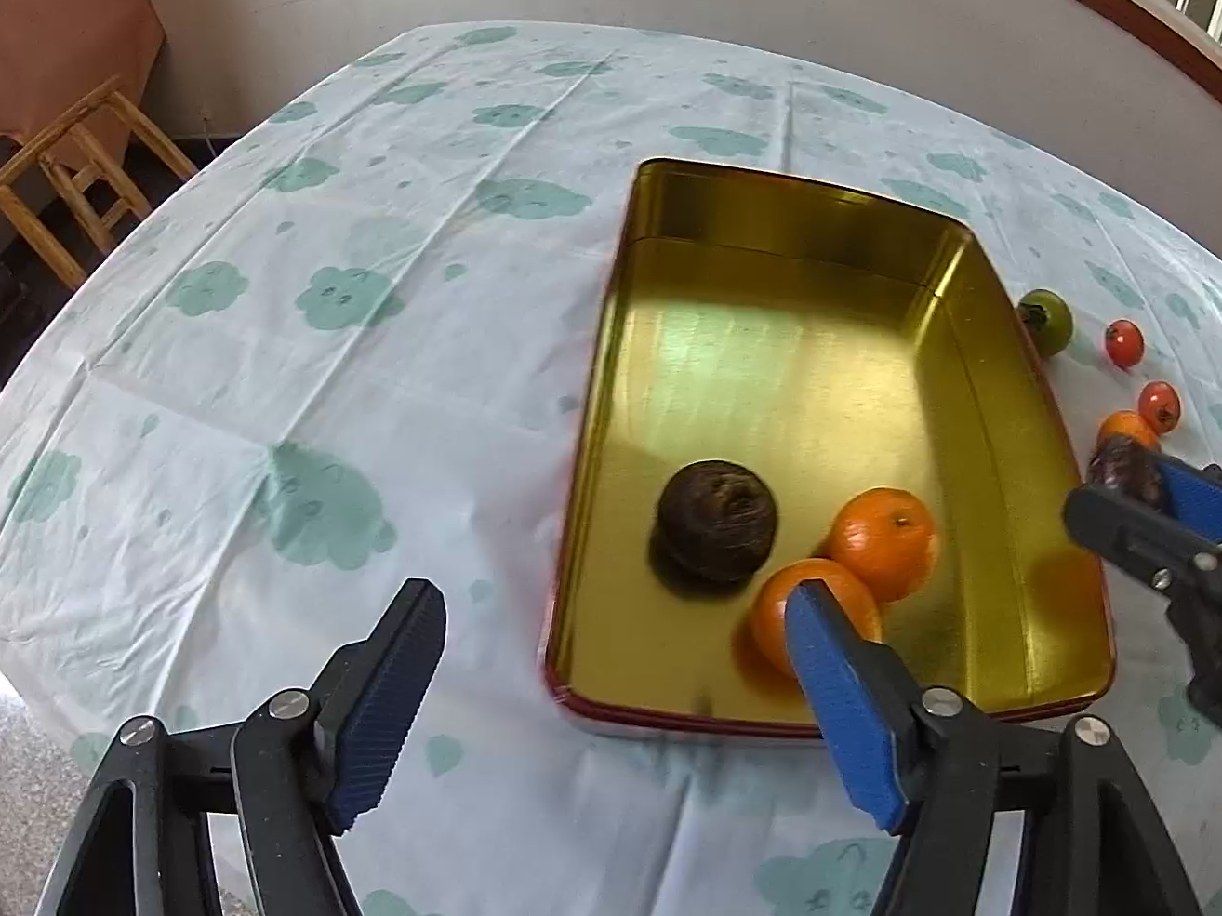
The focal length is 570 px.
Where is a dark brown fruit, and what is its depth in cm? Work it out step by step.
Pixel: (714, 512)
Endpoints: (658, 506), (774, 535)
Span in pixels = √((774 - 658)² + (535 - 506)²) = 120 px
Real span ≈ 3.8 cm
Distance = focal length × real span / span in pixels = 570 × 3.8 / 120 = 18.1 cm
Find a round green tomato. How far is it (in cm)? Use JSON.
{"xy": [1045, 315], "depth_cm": 24.0}
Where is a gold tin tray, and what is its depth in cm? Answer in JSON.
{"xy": [833, 340], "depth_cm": 25.2}
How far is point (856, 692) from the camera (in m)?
0.078
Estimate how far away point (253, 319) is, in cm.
24.7
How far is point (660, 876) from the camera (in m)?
0.129
